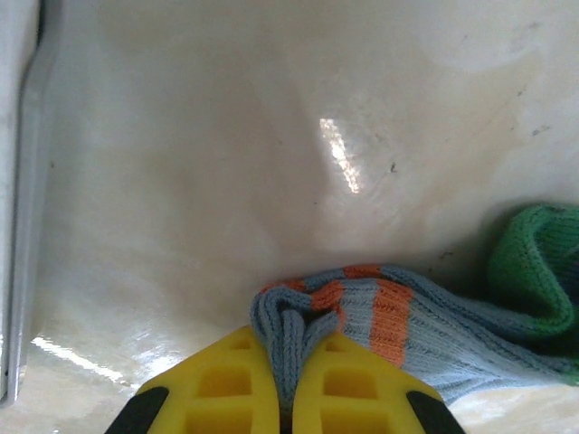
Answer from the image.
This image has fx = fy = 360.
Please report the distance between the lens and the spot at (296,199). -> roughly 7.5 centimetres
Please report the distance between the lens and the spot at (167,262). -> roughly 8.2 centimetres
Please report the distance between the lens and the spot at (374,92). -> roughly 6.2 centimetres
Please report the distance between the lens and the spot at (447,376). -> roughly 10.5 centimetres
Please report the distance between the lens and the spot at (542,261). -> roughly 8.5 centimetres
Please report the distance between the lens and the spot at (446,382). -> roughly 11.1 centimetres
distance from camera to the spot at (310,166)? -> roughly 7.1 centimetres
